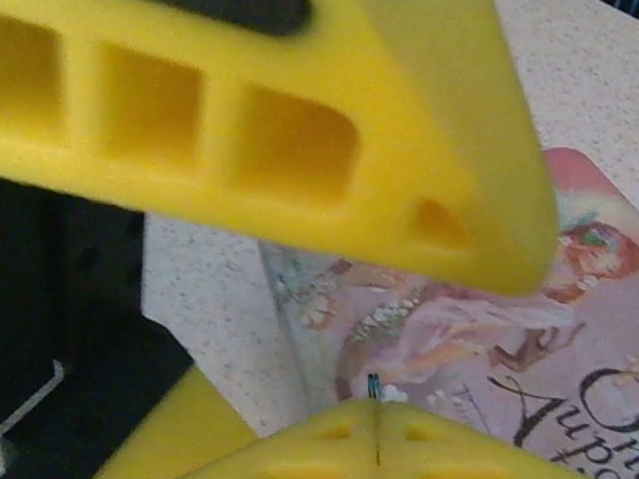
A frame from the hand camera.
Input: Out of the surface at <431, 295> and the surface at <631, 147>, which is closer in?
A: the surface at <631, 147> B: the surface at <431, 295>
Output: B: the surface at <431, 295>
Input: Between the surface at <96, 338> and the surface at <190, 133>, which is nearer the lens?
A: the surface at <96, 338> B: the surface at <190, 133>
Output: B: the surface at <190, 133>
Input: What is the distance between the camera and the surface at <461, 406>?
A: 34.4 centimetres B: 23.0 centimetres C: 51.4 centimetres
Output: B: 23.0 centimetres
Input: what depth is the surface at <279, 208> at
A: 5.4 centimetres B: 3.7 centimetres
Output: A: 5.4 centimetres
Input: Does the surface at <395, 392> lie beyond 60 centimetres of the camera?
A: No B: Yes
Output: A: No
Input: need distance the surface at <190, 133> to the surface at <631, 147>
A: 101.3 centimetres B: 46.0 centimetres C: 68.3 centimetres D: 31.0 centimetres
Output: B: 46.0 centimetres
Input: Could you tell me how far apart the surface at <461, 406> and the surface at <96, 338> really are?
A: 26.4 centimetres B: 13.9 centimetres
Output: B: 13.9 centimetres
